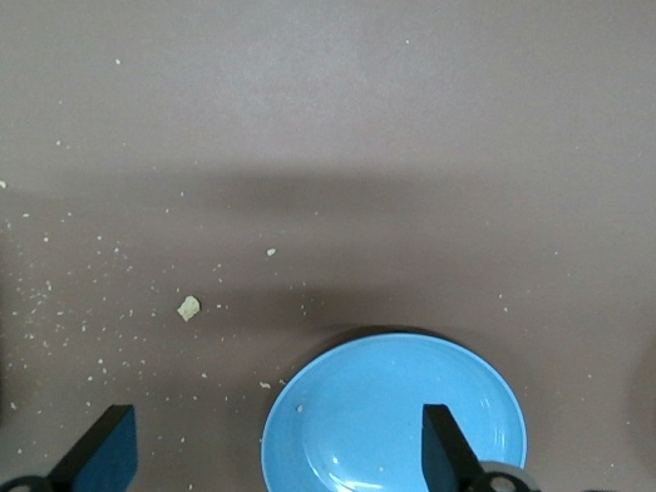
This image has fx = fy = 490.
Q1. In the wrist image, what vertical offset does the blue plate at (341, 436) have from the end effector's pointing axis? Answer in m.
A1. 0.116 m down

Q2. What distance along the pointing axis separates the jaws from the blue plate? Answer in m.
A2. around 0.205 m

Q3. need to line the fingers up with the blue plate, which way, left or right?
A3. right

